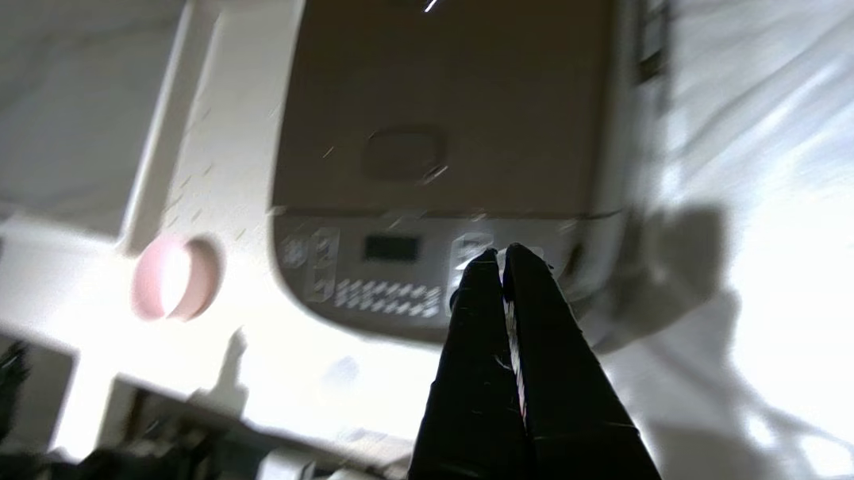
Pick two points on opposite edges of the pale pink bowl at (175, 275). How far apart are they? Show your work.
Physical size ≈ 11.1 cm
Edge pixels: (166, 315), (184, 242)
Apparent size = √((184 − 166)² + (315 − 242)²) = 75 px
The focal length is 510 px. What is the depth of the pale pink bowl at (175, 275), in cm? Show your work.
Depth = focal length × physical size ÷ apparent size = 510 × 11.1 ÷ 75 = 75.5 cm
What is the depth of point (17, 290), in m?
1.006
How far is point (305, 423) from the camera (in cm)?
58.7
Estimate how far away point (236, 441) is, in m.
0.643
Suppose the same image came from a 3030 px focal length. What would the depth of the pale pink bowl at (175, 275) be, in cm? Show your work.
Depth = focal length × physical size ÷ apparent size = 3030 × 11.1 ÷ 75 = 448.4 cm
